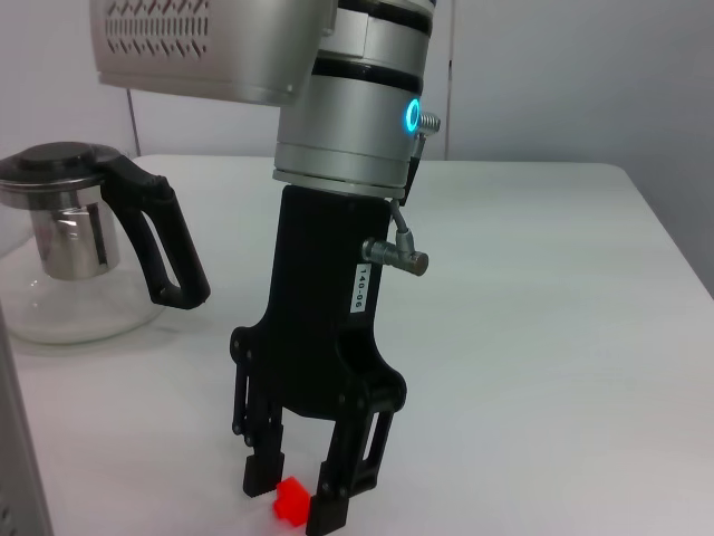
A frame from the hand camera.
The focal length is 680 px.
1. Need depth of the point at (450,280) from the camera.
53.4 centimetres.
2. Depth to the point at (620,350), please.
44.4 centimetres.
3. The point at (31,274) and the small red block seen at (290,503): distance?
30.9 centimetres.
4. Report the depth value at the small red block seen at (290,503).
31.8 centimetres.
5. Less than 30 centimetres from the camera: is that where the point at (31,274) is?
No.
